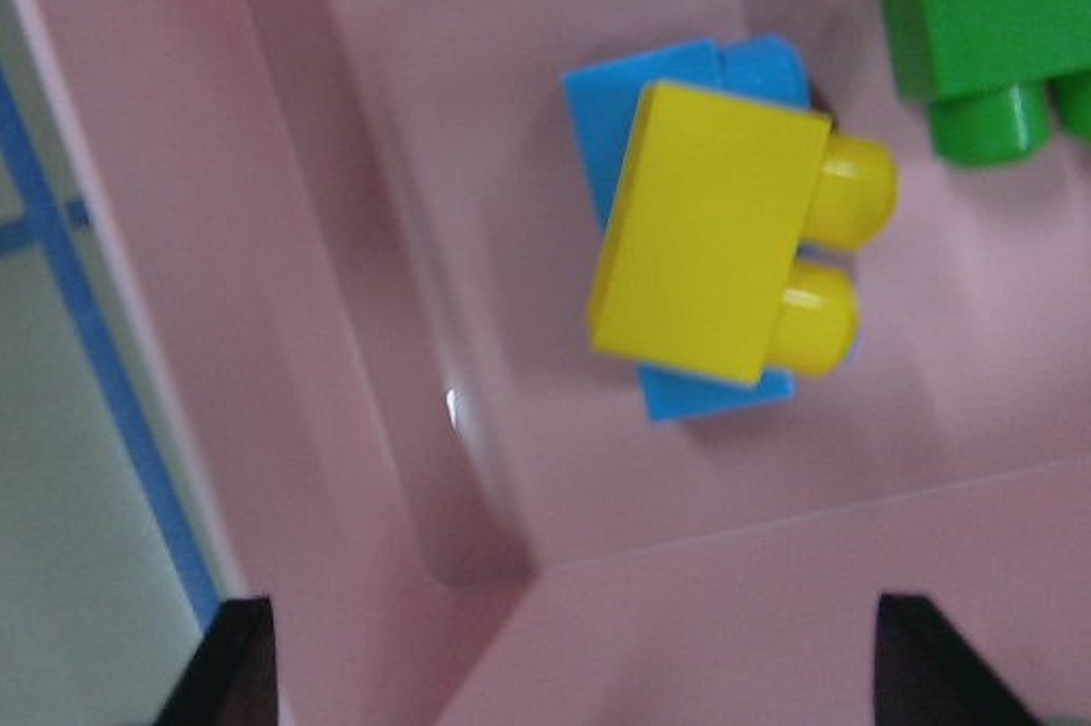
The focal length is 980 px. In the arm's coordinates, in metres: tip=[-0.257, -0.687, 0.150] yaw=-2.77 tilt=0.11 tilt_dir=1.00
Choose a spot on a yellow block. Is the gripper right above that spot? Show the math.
Yellow block: at (731, 178)
Spot straight below the gripper: (586, 356)
Error right in the image ≈ 0.034 m
Error up in the image ≈ 0.063 m
Image right, in the arm's axes = (cos(yaw), sin(yaw)) = (cos(-2.77), sin(-2.77)) = (-0.932, -0.363)
Image up, in the arm's axes = (-sin(yaw), cos(yaw)) = (0.363, -0.932)
Move = error right * image right + error up * image up = 0.034 * (-0.932, -0.363) + 0.063 * (0.363, -0.932) = (-0.009, -0.071) m
Target = tip + move = (-0.257, -0.687) + (-0.009, -0.071) = (-0.266, -0.758) m
Length of the move = sqrt((-0.009)^2 + (-0.071)^2) = 0.072 m
Lined up (within 0.02 m)? 0.072 >= 0.02, so no
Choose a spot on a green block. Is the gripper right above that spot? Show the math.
Green block: at (1009, 17)
Spot straight below the gripper: (586, 356)
Error right in the image ≈ 0.102 m
Error up in the image ≈ 0.100 m
Image right, in the arm's axes = (cos(yaw), sin(yaw)) = (cos(-2.77), sin(-2.77)) = (-0.932, -0.363)
Image up, in the arm's axes = (-sin(yaw), cos(yaw)) = (0.363, -0.932)
Move = error right * image right + error up * image up = 0.102 * (-0.932, -0.363) + 0.100 * (0.363, -0.932) = (-0.059, -0.130) m
Target = tip + move = (-0.257, -0.687) + (-0.059, -0.130) = (-0.316, -0.817) m
Length of the move = sqrt((-0.059)^2 + (-0.130)^2) = 0.143 m
Lined up (within 0.02 m)? 0.143 >= 0.02, so no
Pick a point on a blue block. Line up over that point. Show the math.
Blue block: at (763, 70)
Spot straight below the gripper: (586, 356)
Error right in the image ≈ 0.047 m
Error up in the image ≈ 0.087 m
Image right, in the arm's axes = (cos(yaw), sin(yaw)) = (cos(-2.77), sin(-2.77)) = (-0.932, -0.363)
Image up, in the arm's axes = (-sin(yaw), cos(yaw)) = (0.363, -0.932)
Move = error right * image right + error up * image up = 0.047 * (-0.932, -0.363) + 0.087 * (0.363, -0.932) = (-0.012, -0.098) m
Target = tip + move = (-0.257, -0.687) + (-0.012, -0.098) = (-0.269, -0.785) m
Length of the move = sqrt((-0.012)^2 + (-0.098)^2) = 0.099 m
Lined up before moving (within 0.02 m)? 0.099 >= 0.02, so no
